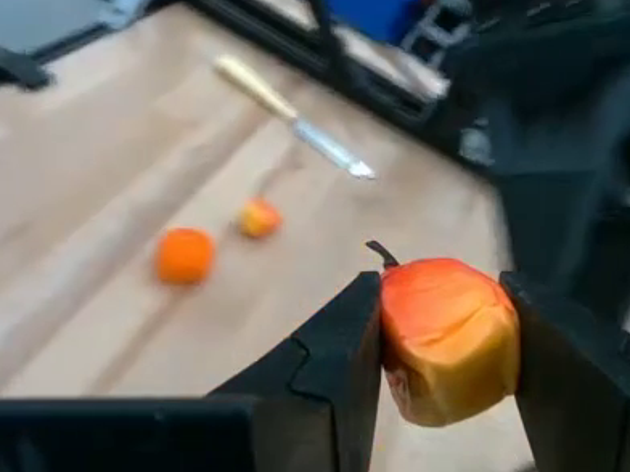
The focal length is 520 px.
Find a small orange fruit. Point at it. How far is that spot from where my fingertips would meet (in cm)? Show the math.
Where the fingertips would meet: pixel (438, 290), depth ≈ 10.9 cm
Small orange fruit: pixel (445, 337), depth ≈ 8.8 cm
Ahead = object depth − fingertip depth = 8.8 − 10.9 = -2.1 cm
Right of the fingertips ≈ -0.1 cm
Down from the fingertips ≈ 0.4 cm
Total distance = √(ahead² + right² + down²) = √((-2.1)² + (-0.1)² + 0.4²) = 2.1 cm
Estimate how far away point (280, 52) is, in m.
0.627
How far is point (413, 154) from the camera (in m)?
0.624
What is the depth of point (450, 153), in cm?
64.5
